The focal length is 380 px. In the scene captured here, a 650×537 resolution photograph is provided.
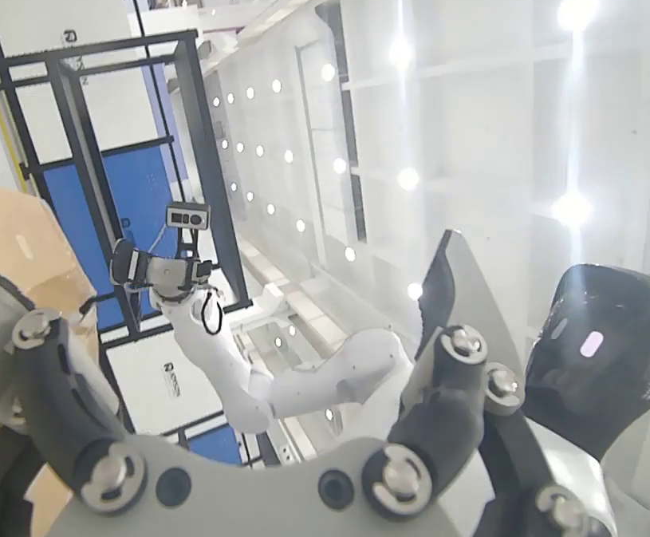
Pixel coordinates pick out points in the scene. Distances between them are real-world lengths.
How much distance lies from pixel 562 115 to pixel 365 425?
489.3 cm

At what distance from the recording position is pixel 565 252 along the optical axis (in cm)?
488.2

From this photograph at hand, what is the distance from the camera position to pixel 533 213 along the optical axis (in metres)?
4.981

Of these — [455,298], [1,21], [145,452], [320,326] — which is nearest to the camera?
[145,452]

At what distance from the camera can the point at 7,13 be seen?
1.939 metres

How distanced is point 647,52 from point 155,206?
4.386 meters

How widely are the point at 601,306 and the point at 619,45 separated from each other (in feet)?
13.994

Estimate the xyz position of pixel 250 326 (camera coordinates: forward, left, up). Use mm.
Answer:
(7739, 1486, -1172)

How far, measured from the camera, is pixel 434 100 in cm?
534.1

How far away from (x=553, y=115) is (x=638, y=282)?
185.65 inches

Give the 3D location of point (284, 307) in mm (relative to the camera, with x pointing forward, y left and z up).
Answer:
(7786, 818, -780)

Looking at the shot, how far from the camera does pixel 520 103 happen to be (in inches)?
182.64

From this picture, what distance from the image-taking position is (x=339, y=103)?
6.605m

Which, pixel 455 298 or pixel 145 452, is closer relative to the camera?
pixel 145 452

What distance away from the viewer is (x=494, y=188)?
5209 millimetres

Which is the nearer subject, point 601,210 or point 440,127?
point 601,210

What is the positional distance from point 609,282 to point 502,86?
16.350 feet

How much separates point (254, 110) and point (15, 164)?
650.2 centimetres

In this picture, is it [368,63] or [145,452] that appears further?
[368,63]

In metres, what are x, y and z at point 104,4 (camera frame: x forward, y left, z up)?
(2.192, 1.499, 1.820)

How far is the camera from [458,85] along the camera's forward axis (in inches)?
198.61

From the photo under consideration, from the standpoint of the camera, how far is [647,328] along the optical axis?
0.546 m

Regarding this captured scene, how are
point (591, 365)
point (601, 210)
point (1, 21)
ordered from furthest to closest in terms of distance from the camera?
point (601, 210) → point (1, 21) → point (591, 365)
